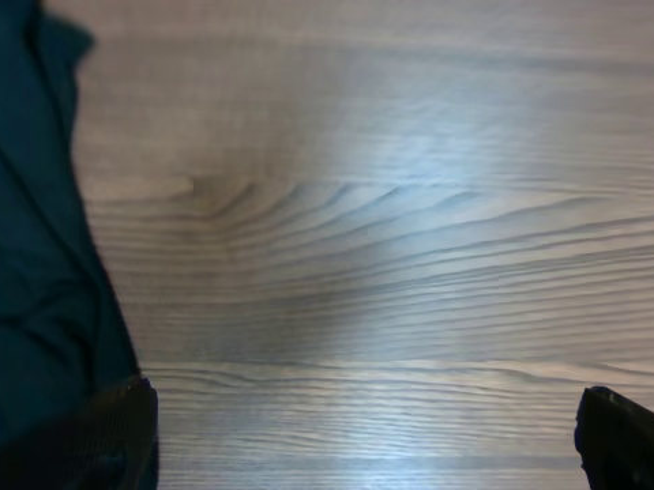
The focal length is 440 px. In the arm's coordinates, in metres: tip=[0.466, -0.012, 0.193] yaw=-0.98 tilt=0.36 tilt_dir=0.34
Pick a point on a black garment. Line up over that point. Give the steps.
Black garment: pixel (30, 338)
Spot straight below the gripper: (339, 265)
Gap right in the image ≈ -0.193 m
Gap up in the image ≈ -0.044 m
Image right, in the arm's axes = (cos(yaw), sin(yaw)) = (cos(-0.98), sin(-0.98)) = (0.557, -0.830)
Image up, in the arm's axes = (-sin(yaw), cos(yaw)) = (0.830, 0.557)
Move = gap right × image right + gap up × image up = -0.193 × (0.557, -0.830) + (-0.044) × (0.830, 0.557) = (-0.144, 0.136) m
Goal = tip + move = (0.466, -0.012) + (-0.144, 0.136) = (0.322, 0.124) m
Distance to move = √((-0.144)² + 0.136²) = 0.198 m
Already lined up (within 0.02 m)? 0.198 ≥ 0.02, so no
